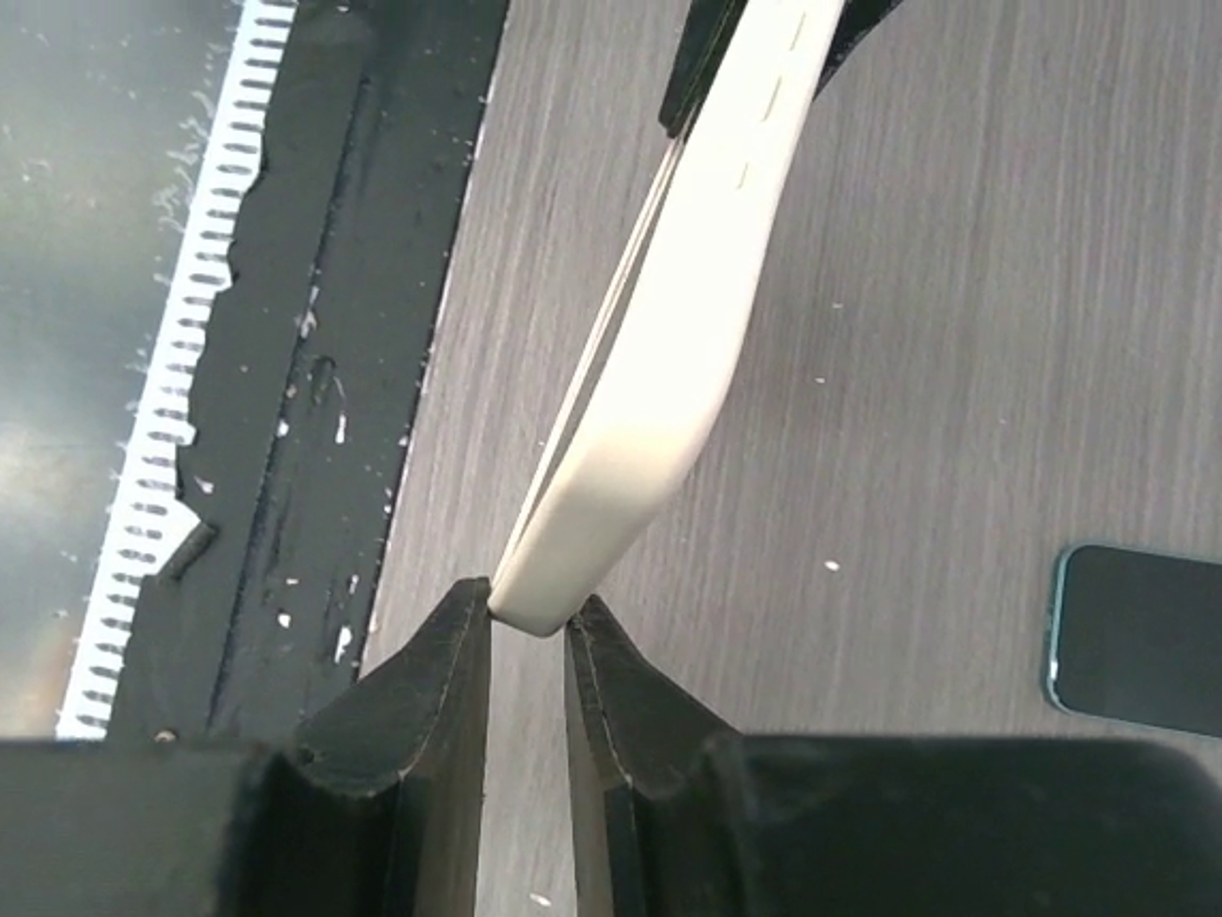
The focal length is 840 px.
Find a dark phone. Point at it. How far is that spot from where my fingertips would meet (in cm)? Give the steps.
Where the fingertips would meet: pixel (525, 613), depth ≈ 14.9 cm
Dark phone: pixel (1133, 653), depth ≈ 33.5 cm
Forward = object depth - fingertip depth = 33.5 - 14.9 = 18.6 cm
Right of the fingertips ≈ 24.2 cm
Down from the fingertips ≈ 3.9 cm
Distance = √(forward² + right² + down²) = √(18.6² + 24.2² + 3.9²) = 30.8 cm
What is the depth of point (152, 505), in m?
0.377
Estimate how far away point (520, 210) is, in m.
0.383
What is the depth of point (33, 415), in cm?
38.6
